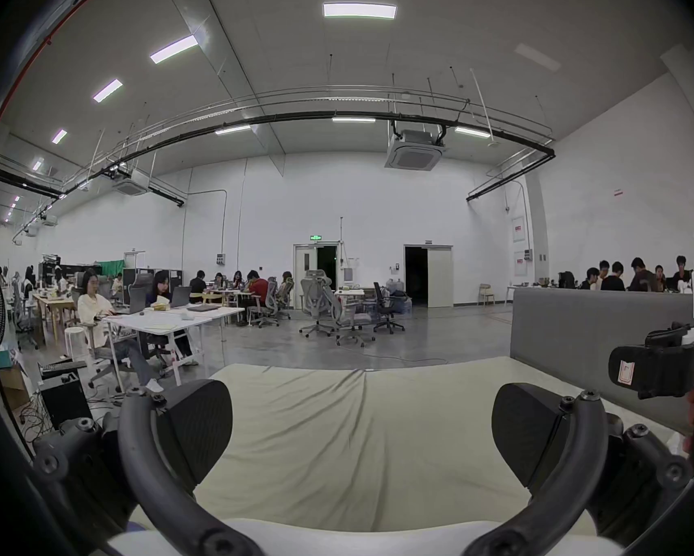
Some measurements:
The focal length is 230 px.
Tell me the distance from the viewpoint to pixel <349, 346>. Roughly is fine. about 12 feet
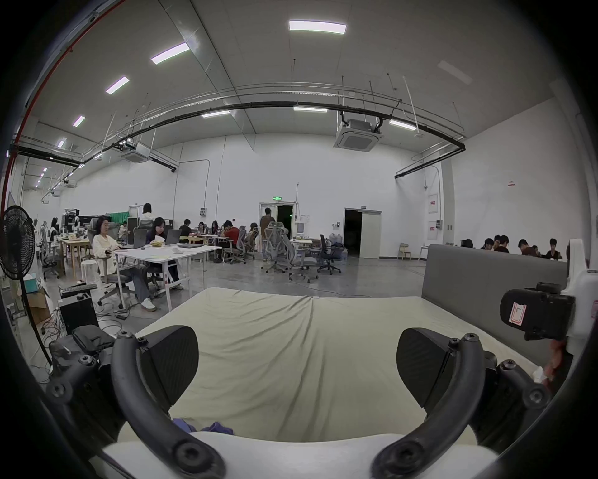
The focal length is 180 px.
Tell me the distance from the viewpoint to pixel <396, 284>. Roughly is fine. about 12 feet
